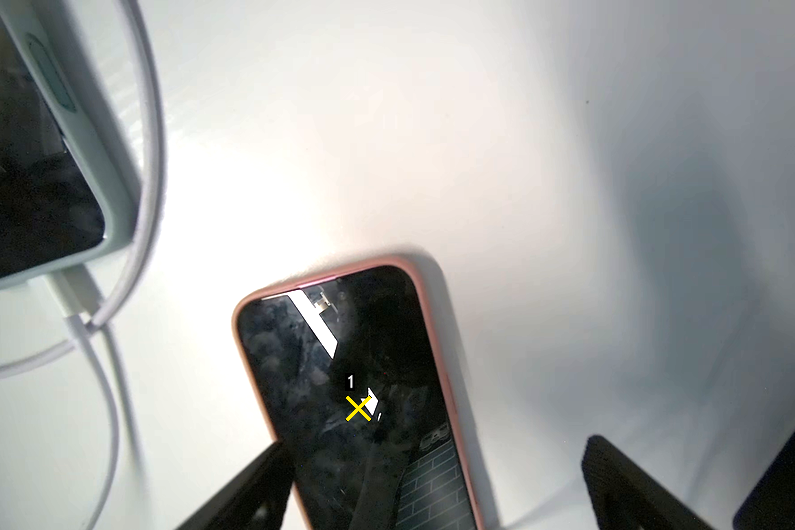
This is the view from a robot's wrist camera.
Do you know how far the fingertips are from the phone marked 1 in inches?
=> I'd put it at 1.6 inches.
